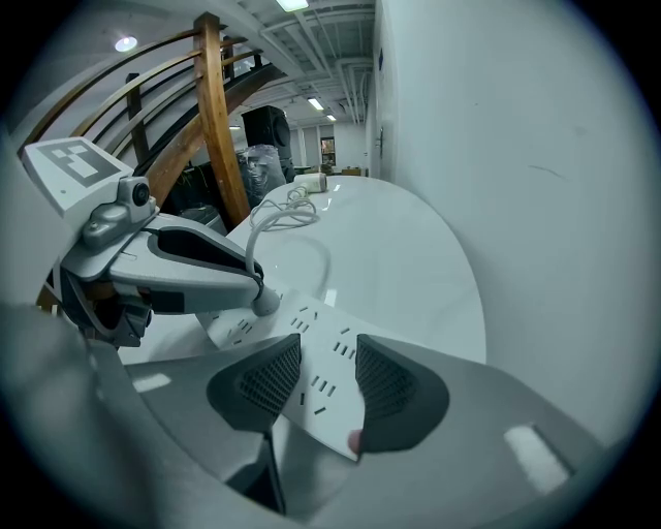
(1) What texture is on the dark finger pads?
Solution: A grid of small raised bumps
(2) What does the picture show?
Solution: A fisheye view of an open gripper over a white power strip on a glossy white table, with another gripper device holding a plug at the left and a wooden staircase behind.
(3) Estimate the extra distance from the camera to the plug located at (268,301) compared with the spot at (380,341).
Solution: approx. 5.2 cm
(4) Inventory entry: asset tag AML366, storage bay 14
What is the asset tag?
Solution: AML366
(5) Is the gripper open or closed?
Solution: The gripper is open, with a gap between its two jaws.
